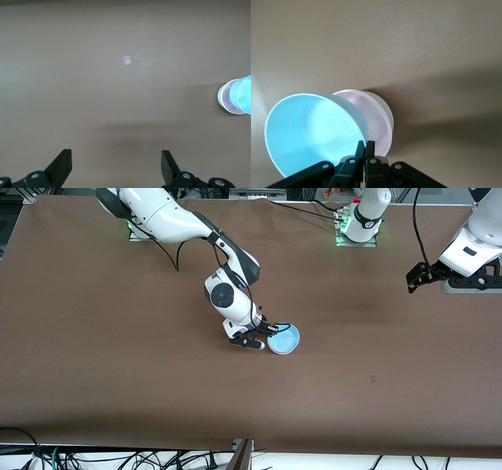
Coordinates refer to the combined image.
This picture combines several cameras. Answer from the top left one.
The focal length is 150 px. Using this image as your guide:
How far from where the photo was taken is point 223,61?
1.791ft

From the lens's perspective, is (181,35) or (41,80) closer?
(181,35)

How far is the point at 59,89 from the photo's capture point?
1.967 ft

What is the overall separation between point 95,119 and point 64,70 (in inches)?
8.89

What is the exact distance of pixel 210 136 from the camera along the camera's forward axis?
56.0 centimetres

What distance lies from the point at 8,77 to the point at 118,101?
1.511 ft

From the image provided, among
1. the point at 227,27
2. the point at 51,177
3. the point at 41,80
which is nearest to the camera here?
the point at 51,177

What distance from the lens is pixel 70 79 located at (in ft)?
1.949

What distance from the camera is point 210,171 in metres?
0.564

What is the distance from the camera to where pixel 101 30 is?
22.67 inches

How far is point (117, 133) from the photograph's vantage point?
0.588 metres

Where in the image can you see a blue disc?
(245, 100)

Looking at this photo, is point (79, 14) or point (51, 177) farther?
point (79, 14)

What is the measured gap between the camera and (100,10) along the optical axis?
0.573 m

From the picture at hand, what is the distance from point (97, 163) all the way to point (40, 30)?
22.53 inches

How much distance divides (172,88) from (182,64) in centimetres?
9.4

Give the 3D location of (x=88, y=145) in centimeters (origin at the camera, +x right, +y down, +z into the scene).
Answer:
(-15.1, 19.7, 59.9)

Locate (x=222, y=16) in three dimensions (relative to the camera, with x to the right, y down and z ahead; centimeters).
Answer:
(34.1, -28.4, 53.9)
